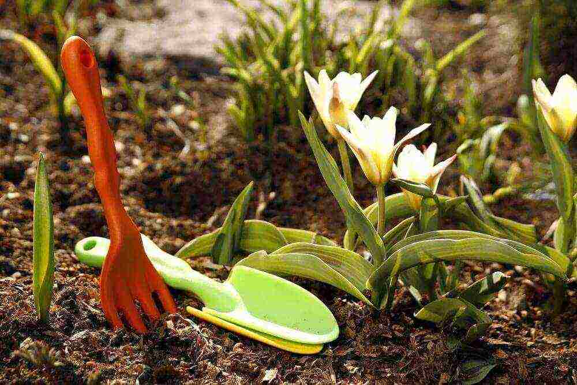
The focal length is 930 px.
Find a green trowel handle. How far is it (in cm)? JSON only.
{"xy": [168, 272], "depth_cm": 64.5}
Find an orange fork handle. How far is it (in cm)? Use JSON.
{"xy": [95, 128], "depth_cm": 57.3}
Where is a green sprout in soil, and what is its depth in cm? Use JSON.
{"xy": [137, 101], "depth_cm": 93.8}
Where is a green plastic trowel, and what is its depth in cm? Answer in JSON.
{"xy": [241, 299], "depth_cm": 62.6}
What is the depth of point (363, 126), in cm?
57.7
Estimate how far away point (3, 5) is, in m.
1.104
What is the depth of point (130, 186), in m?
0.832
